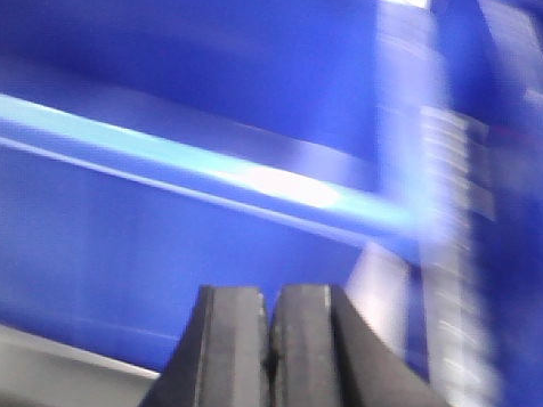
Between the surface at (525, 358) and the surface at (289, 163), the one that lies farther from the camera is the surface at (289, 163).
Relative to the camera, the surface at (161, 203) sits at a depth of 25.7 cm.
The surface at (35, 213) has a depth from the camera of 28.3 cm.
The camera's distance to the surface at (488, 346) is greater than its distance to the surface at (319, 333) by 32.6 cm.
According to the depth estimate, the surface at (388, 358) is 9.3 cm from the camera.
